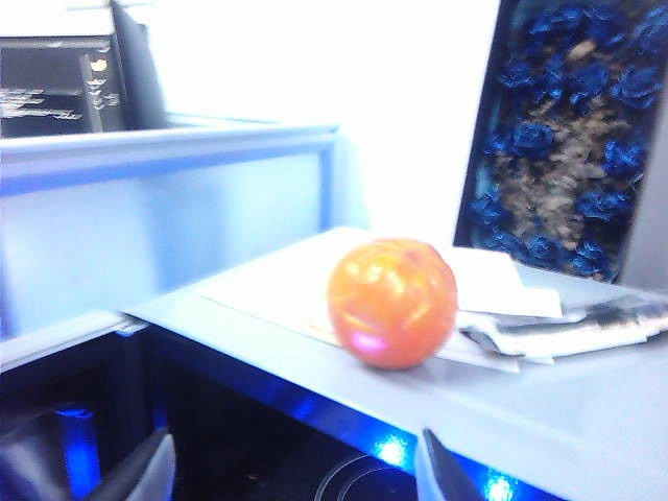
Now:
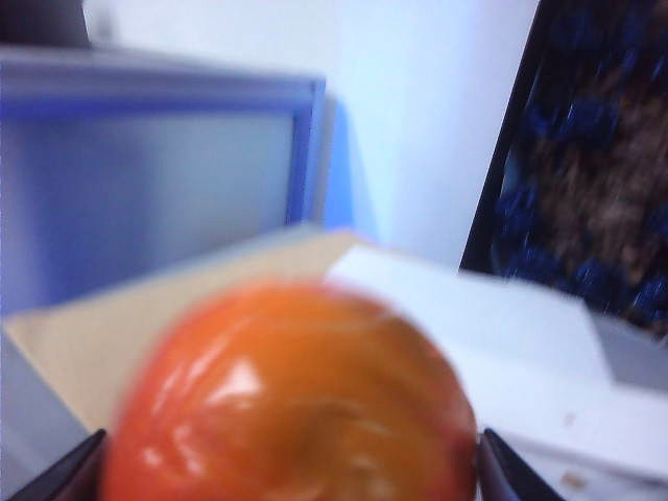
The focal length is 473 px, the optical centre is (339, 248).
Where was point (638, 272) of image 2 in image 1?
[573, 241]
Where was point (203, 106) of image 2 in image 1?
[257, 154]
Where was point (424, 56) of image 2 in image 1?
[414, 99]
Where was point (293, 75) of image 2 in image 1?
[317, 123]
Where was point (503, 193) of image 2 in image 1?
[477, 195]
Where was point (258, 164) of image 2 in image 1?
[295, 191]
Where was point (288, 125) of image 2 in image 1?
[316, 159]
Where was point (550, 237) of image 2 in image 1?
[513, 223]
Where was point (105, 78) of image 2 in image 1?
[198, 143]
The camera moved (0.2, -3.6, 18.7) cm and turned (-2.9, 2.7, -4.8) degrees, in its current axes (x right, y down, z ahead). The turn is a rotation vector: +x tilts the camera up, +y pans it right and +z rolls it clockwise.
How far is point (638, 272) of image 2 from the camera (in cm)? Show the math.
Match in image 1: (573, 241)
Lens distortion: small
Corrected for the turn = (573, 241) rotated by (2.9, -2.7, 4.8) degrees = (547, 236)
Parallax in x = 547 - 638 = -91 px
Pixels from centre = 547 - 339 = 208 px
Depth = (focal length · move right - pixels from centre · move ahead) / parallax = (473 · 0.2 - 208 · 18.7) / (-91) = (94.6 - 3889.6) / (-91) = -3795 / (-91) = 41.7 cm
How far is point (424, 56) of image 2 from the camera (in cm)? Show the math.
Match in image 1: (414, 99)
Lens distortion: small
Corrected for the turn = (414, 99) rotated by (2.9, -2.7, 4.8) degrees = (406, 79)
Parallax in y = 79 - 56 = 23 px
Pixels from centre = 79 - 248 = -169 px
Depth = (focal length · move down - pixels from centre · move ahead) / parallax = (473 · (-3.6) - (-169) · 18.7) / 23 = (-1702.8 - (-3160.3)) / 23 = 1457.5 / 23 = 63.4 cm
